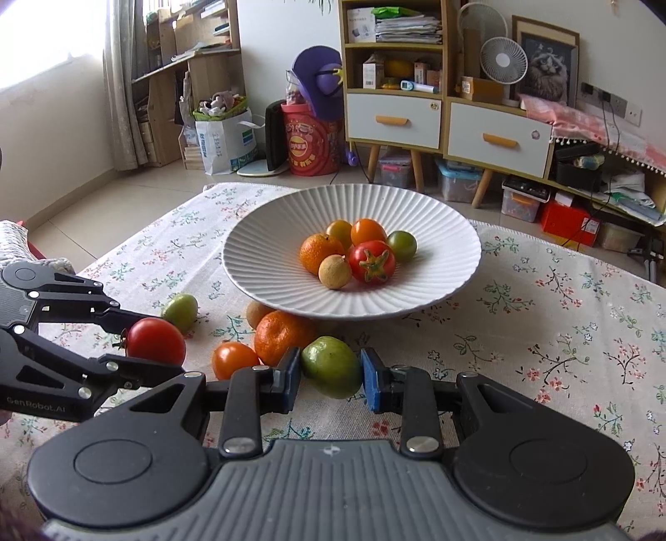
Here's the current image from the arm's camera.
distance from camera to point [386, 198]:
311 mm
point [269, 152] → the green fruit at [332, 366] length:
1323 mm
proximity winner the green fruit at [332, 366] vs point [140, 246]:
the green fruit at [332, 366]
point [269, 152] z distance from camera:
1270 mm
